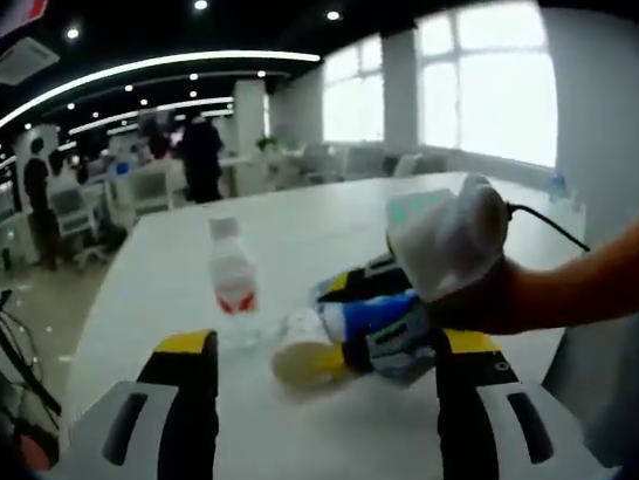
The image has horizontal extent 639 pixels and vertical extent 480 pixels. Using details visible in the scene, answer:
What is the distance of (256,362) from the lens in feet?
0.915

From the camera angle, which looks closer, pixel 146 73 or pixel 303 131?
pixel 146 73

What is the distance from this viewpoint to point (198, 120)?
7.312 feet

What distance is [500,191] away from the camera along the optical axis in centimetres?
117.6

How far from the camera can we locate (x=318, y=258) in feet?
1.759

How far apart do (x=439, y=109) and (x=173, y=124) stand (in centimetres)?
341.7

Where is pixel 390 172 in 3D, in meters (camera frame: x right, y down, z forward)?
(0.815, -0.771, 2.712)

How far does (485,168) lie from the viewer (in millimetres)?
2103

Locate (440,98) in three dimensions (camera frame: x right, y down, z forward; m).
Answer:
(1.424, -1.644, 2.329)

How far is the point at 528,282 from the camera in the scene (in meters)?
0.139

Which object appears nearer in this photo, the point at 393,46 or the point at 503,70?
the point at 503,70

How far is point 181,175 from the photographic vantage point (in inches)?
90.83

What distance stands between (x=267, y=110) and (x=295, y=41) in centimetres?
237.7

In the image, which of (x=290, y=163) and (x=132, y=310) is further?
(x=290, y=163)

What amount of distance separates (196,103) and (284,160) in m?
3.806

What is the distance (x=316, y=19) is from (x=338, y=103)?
165.4cm

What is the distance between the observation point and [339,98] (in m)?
3.935

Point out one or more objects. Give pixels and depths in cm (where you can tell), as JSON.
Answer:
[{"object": "white table", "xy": [291, 470]}, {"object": "paper cup", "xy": [295, 354], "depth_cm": 22.7}, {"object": "clear water bottle", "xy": [231, 289]}, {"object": "blue tissue pack", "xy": [371, 319], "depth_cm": 28.8}]
